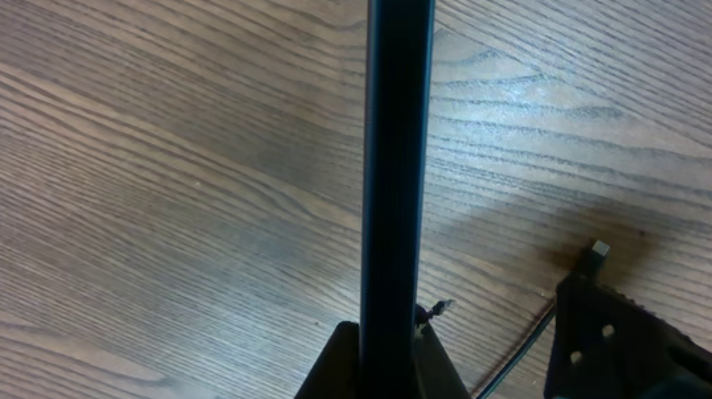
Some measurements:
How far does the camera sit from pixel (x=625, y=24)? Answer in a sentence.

It's roughly 241mm from the lens.

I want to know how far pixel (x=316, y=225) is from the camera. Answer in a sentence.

The camera is 275mm from pixel (x=316, y=225).

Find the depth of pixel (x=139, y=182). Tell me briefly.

275mm, roughly.

